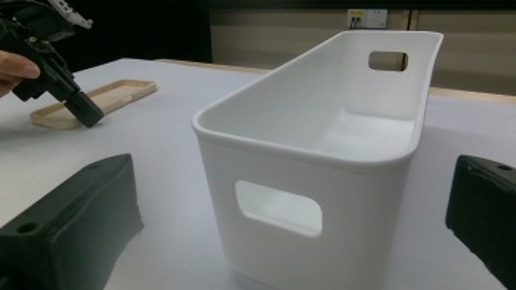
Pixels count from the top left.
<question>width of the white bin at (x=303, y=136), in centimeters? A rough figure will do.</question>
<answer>9</answer>
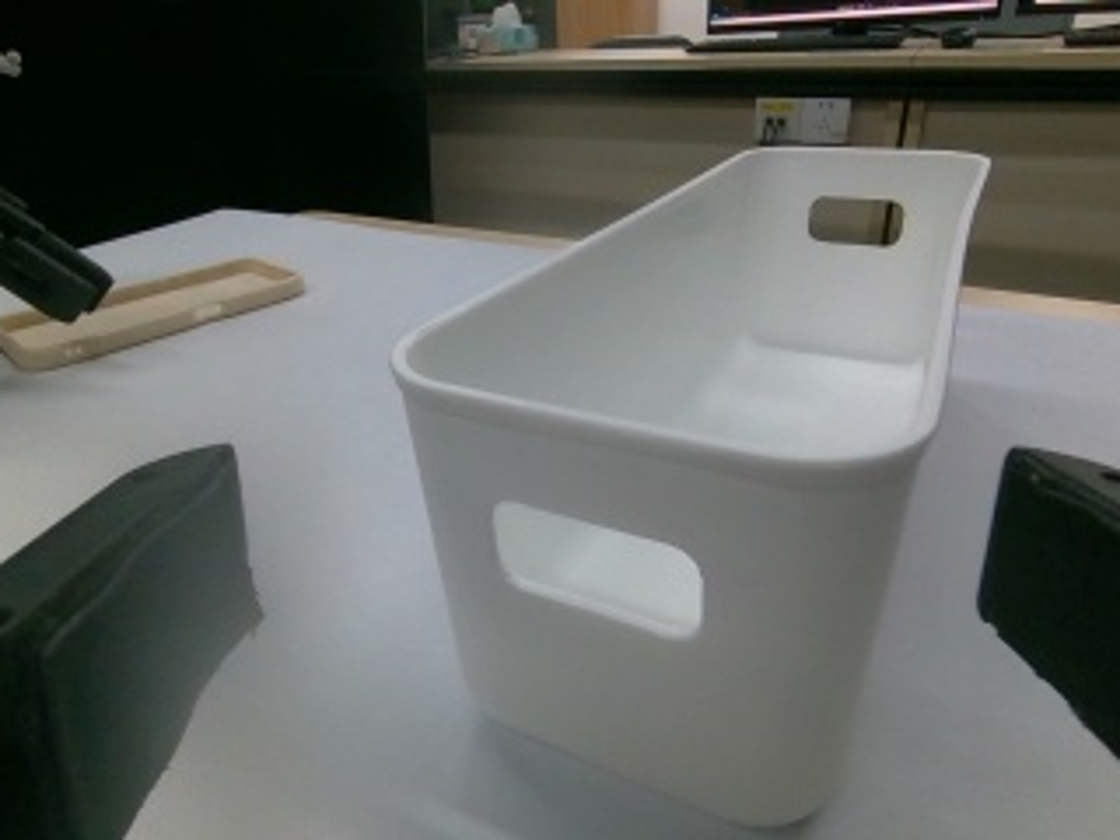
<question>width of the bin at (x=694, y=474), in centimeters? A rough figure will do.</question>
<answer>9</answer>
